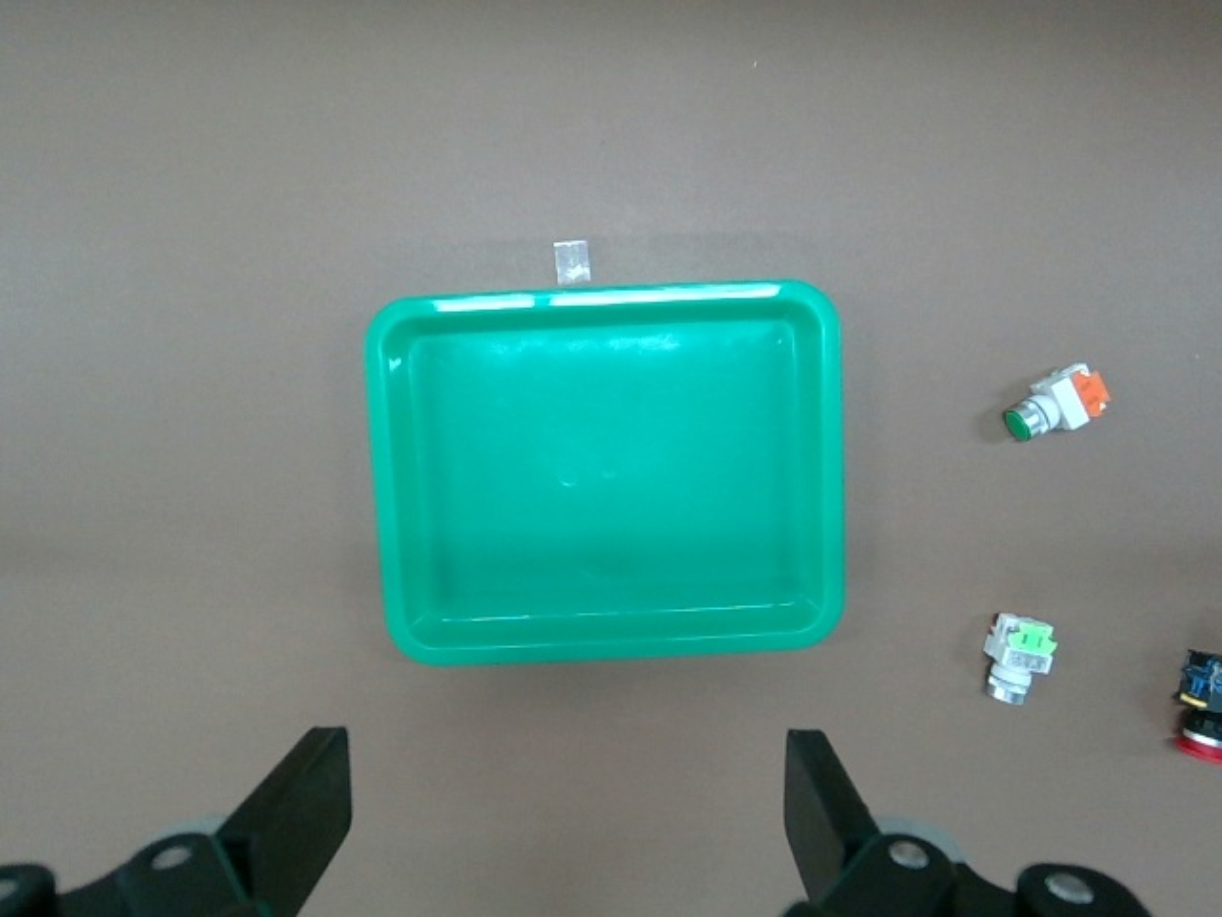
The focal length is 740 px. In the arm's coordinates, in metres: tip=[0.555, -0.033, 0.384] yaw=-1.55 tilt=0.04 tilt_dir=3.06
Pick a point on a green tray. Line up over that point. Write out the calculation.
Green tray: pixel (602, 480)
Going straight down, the gripper lands at: (605, 485)
Offset right in the picture ≈ -0.002 m
Offset up in the picture ≈ 0.003 m
Picture right, in the arm's axes = (cos(yaw), sin(yaw)) = (cos(-1.55), sin(-1.55)) = (0.021, -1.000)
Picture up, in the arm's axes = (-sin(yaw), cos(yaw)) = (1.000, 0.021)
Move = offset right × picture right + offset up × picture up = -0.002 × (0.021, -1.000) + 0.003 × (1.000, 0.021) = (0.003, 0.002) m
Target = tip + move = (0.555, -0.033) + (0.003, 0.002) = (0.558, -0.031) m
Distance to move = √(0.003² + 0.002²) = 0.004 m
Lined up to begin with (within 0.02 m)? 0.004 < 0.02, so yes
